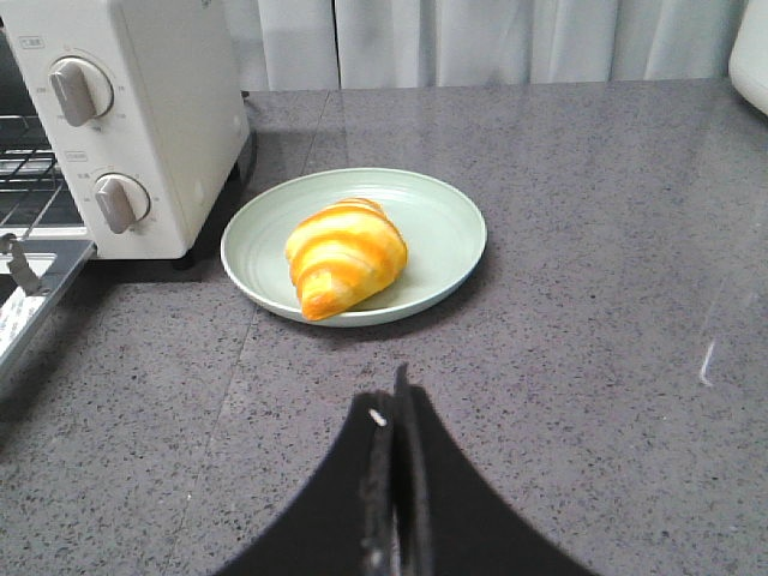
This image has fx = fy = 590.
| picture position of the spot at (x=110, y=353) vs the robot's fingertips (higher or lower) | higher |
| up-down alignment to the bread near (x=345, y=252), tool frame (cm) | down by 5 |
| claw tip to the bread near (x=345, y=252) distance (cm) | 26 |
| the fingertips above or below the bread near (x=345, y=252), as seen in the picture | below |
